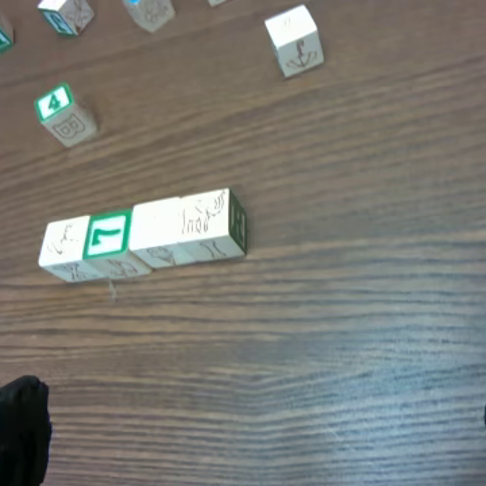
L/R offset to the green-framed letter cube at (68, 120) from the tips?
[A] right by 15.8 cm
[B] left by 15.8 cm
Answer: B
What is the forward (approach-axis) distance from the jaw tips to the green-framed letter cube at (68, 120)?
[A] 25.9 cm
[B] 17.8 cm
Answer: A
